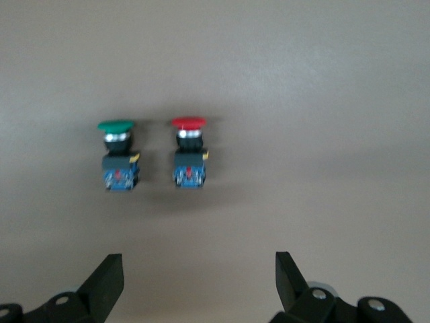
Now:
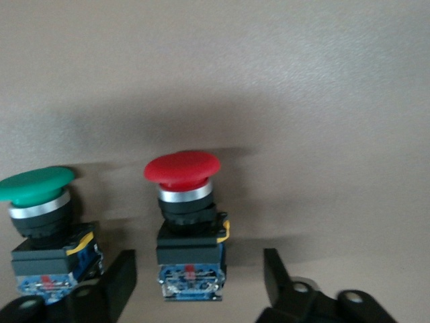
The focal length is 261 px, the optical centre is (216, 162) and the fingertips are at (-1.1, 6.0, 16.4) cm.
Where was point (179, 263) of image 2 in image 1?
[184, 166]
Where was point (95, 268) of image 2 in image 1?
[136, 175]
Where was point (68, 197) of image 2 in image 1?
[129, 134]
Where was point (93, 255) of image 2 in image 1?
[136, 168]
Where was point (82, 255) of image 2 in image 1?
[134, 164]
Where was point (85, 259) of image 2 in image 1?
[134, 168]
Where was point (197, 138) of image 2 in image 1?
[196, 110]
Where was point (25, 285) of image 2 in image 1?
[107, 175]
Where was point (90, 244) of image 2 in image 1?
[137, 161]
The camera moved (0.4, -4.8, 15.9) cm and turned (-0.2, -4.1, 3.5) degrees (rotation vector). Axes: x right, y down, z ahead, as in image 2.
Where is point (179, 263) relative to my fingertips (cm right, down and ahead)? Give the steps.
Same point in image 1: (184, 166)
Lens distortion: small
Corrected for the turn = (184, 166) rotated by (0.2, 4.1, -3.5) degrees = (203, 166)
Parallax in y = 166 - 263 = -97 px
Pixels from centre = 166 - 162 = 4 px
Depth = (focal length × move down - pixels from centre × move ahead) / parallax = (261 × (-4.8) - 4 × 15.9) / (-97) = (-1252.8 - 63.6) / (-97) = -1316.4 / (-97) = 13.6 cm
Right of the camera = (x - centre x) × depth / focal length = (179 - 216) × 13.6 / 261 = -1.9 cm
Down from the camera = (y - centre y) × depth / focal length = (263 - 162) × 13.6 / 261 = 5.3 cm
Offset = (right, down, depth) - fingertips = (-1.9, 5.3, 13.6) - (-1.1, 6.0, 16.4) = (-0.8, -0.7, -2.8) cm
Between the fingers? maybe
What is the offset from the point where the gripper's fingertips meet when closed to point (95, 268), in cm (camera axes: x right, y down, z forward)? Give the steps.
Same point in image 1: (136, 175)
Lens distortion: small
Corrected for the turn = (136, 175) rotated by (0.2, 4.1, -3.5) degrees = (157, 178)
Parallax in y = 178 - 268 = -90 px
Pixels from centre = 178 - 162 = 16 px
Depth = (focal length × move down - pixels from centre × move ahead) / parallax = (261 × (-4.8) - 16 × 15.9) / (-90) = (-1252.8 - 254.4) / (-90) = -1507.2 / (-90) = 16.7 cm
Right of the camera = (x - centre x) × depth / focal length = (95 - 216) × 16.7 / 261 = -7.7 cm
Down from the camera = (y - centre y) × depth / focal length = (268 - 162) × 16.7 / 261 = 6.8 cm
Offset = (right, down, depth) - fingertips = (-7.7, 6.8, 16.7) - (-1.1, 6.0, 16.4) = (-6.6, 0.8, 0.3) cm
Between the fingers? no
